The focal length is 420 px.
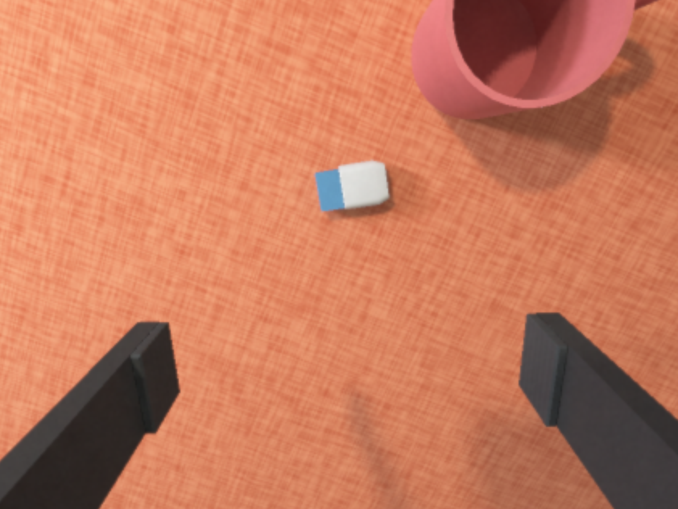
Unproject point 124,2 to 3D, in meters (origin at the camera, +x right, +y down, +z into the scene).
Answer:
(-0.119, -0.141, 0.233)

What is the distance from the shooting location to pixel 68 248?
0.883 ft

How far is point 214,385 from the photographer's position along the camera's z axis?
29.3 cm

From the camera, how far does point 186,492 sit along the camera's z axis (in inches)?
12.40

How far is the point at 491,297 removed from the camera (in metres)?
0.276

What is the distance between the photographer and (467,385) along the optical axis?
29.2 cm

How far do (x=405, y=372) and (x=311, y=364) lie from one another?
0.064 meters

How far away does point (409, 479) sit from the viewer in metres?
0.311

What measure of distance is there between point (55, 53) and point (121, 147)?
0.200ft

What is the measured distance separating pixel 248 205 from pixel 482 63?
6.25 inches

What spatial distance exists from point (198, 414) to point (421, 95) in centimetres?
25.7

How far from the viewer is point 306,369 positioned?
0.950 feet

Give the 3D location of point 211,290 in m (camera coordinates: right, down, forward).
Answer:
(-0.083, 0.023, 0.276)

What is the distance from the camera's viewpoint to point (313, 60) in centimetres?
24.0
